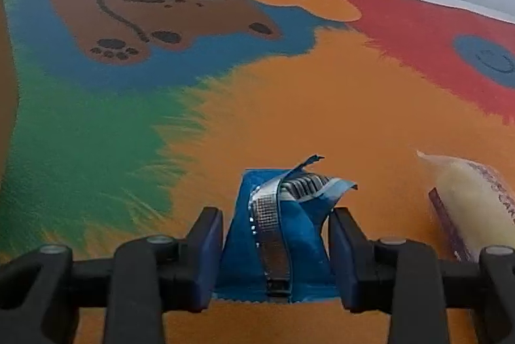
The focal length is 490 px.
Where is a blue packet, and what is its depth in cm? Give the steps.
Pixel: (301, 196)
Opposite edges: (275, 302), (297, 166)
Size in the image = sqrt((297 - 275)^2 + (302 - 166)^2) = 138 px
True size: about 4.3 cm
Distance = focal length * true size / size in the image = 490 * 4.3 / 138 = 15.3 cm
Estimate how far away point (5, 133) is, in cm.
16.2
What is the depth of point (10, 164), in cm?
19.7
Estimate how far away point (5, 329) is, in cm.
6.1
